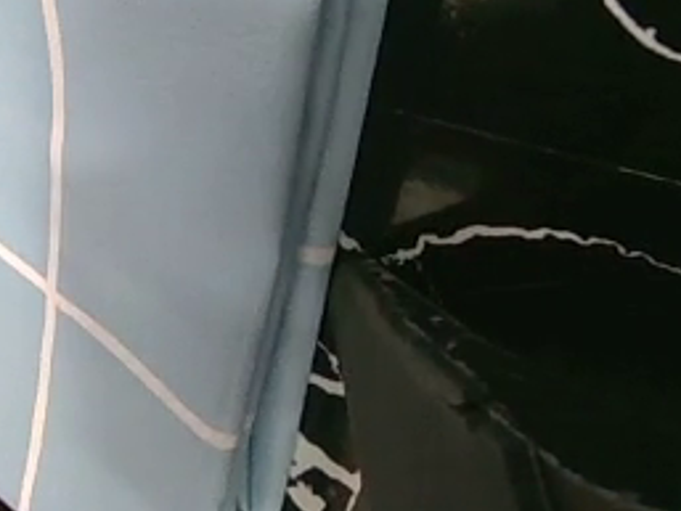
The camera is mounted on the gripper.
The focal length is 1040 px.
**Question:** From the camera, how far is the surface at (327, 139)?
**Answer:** 13.9 centimetres

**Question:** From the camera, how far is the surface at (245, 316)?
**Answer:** 14.8 centimetres

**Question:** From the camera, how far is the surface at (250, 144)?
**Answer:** 13.5 centimetres

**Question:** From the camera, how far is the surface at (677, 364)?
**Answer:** 13.3 centimetres

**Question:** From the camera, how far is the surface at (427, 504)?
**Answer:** 11.2 centimetres

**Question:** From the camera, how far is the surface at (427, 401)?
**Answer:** 11.1 centimetres

